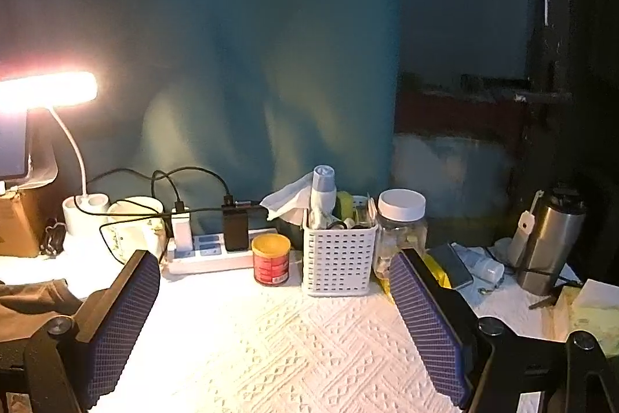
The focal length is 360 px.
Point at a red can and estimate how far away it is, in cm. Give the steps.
Position in the image: (272, 258)
Edges: (271, 233), (271, 286)
Span in pixels = 286 - 233 = 53 px
True span ~ 8.1 cm
Depth = focal length * true span / span in pixels = 360 * 8.1 / 53 = 55.0 cm
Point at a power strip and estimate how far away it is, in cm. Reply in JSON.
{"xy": [215, 250], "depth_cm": 55.4}
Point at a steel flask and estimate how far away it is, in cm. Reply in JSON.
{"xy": [549, 241], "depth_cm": 39.2}
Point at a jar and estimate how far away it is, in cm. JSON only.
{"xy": [402, 227], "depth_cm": 44.2}
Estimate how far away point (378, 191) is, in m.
0.498
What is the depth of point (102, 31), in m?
0.451
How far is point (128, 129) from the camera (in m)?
0.527
